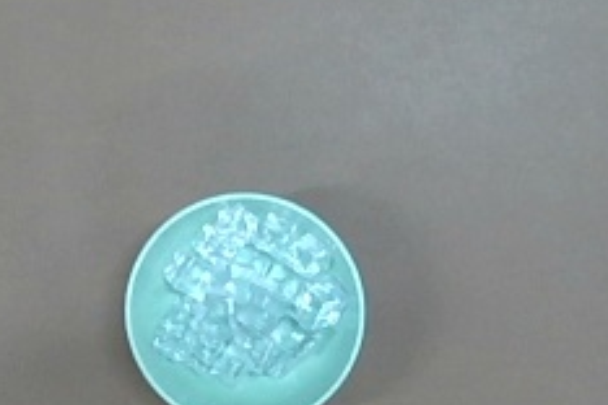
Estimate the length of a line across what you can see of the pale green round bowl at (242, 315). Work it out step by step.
Physical size ≈ 13.5 cm
Edges: (126, 312), (365, 312)
Apparent size = 365 - 126 = 239 px
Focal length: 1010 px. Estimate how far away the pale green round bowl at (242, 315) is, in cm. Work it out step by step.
Distance = focal length × physical size / apparent size = 1010 × 13.5 / 239 = 57.1 cm
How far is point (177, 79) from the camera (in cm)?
59.6
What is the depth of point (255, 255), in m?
0.585
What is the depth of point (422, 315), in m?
0.610
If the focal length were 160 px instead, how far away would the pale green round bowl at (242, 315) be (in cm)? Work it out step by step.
Distance = focal length × physical size / apparent size = 160 × 13.5 / 239 = 9.0 cm
